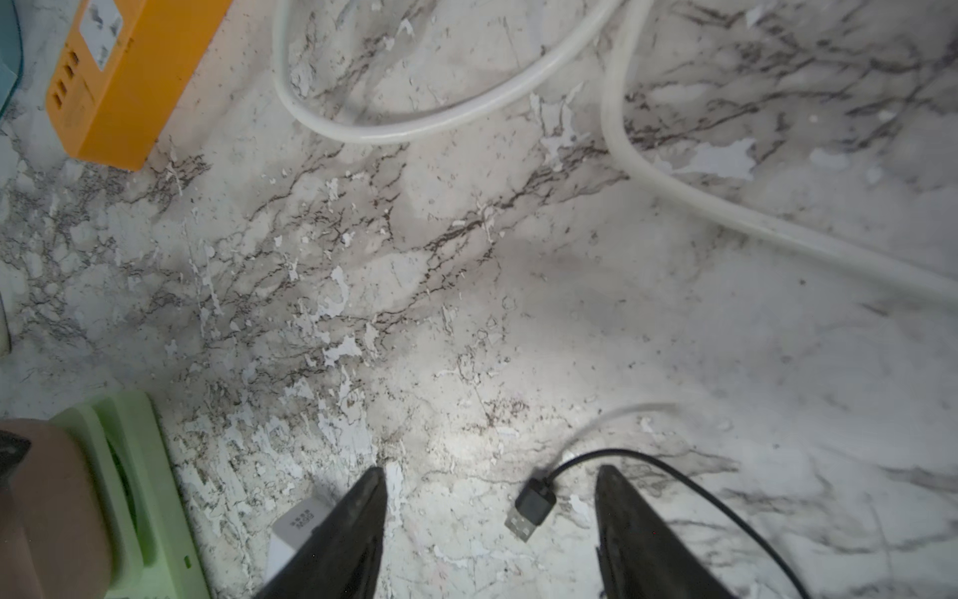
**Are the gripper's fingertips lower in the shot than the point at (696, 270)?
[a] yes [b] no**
a

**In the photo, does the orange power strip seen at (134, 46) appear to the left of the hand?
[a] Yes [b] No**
a

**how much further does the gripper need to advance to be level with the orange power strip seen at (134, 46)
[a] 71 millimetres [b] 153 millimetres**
b

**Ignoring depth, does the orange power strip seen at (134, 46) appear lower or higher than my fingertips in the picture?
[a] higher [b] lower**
a

